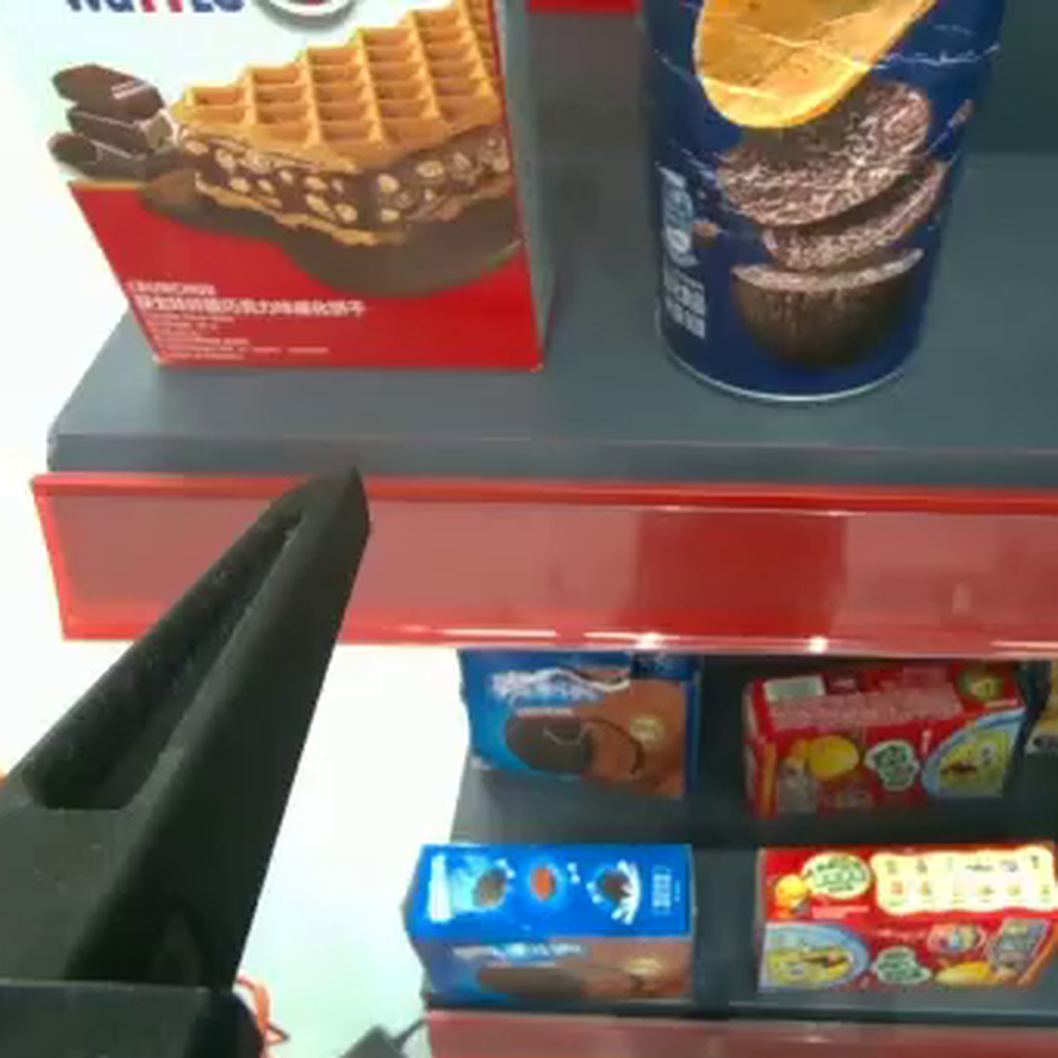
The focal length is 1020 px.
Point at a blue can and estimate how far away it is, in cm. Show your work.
Pixel: (811, 187)
Edge pixels: (656, 201), (950, 201)
Apparent size = 950 - 656 = 294 px
Actual size ≈ 6.2 cm
Depth = focal length × actual size / apparent size = 1020 × 6.2 / 294 = 21.5 cm
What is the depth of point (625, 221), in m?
0.286
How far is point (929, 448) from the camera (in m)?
0.226
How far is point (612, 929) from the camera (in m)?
0.476
